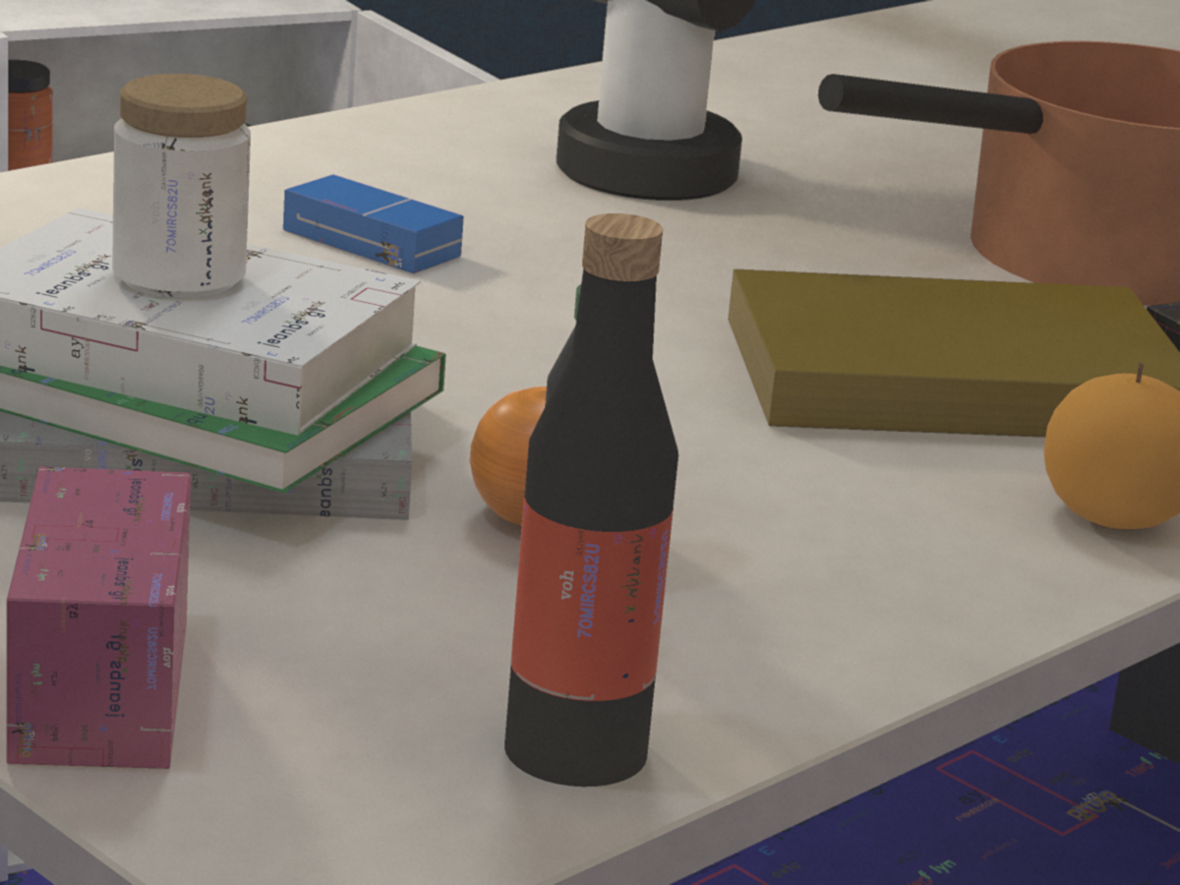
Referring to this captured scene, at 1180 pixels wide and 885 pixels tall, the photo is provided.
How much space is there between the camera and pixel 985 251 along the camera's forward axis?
1.79 m

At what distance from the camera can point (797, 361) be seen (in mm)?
1501

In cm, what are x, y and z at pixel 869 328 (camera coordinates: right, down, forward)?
(15.7, -6.4, 155.6)

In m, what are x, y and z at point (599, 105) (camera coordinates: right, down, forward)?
(0.006, -0.227, 1.871)

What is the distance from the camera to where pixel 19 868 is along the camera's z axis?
2.67 meters

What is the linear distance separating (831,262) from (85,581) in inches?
30.06

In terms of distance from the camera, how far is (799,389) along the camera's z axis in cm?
149.2

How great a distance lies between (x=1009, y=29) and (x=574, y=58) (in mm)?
2465

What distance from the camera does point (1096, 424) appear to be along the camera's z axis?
4.515 feet

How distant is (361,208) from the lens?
169.1cm

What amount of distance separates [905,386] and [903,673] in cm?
28.4

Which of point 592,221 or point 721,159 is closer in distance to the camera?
point 592,221

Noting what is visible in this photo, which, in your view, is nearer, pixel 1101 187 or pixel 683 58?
pixel 1101 187

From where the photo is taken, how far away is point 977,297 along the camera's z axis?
1.62m

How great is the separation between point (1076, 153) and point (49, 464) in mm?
699

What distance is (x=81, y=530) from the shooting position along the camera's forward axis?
114.2cm

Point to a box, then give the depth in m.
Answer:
(934, 349), 1.535 m

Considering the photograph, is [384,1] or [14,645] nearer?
[14,645]
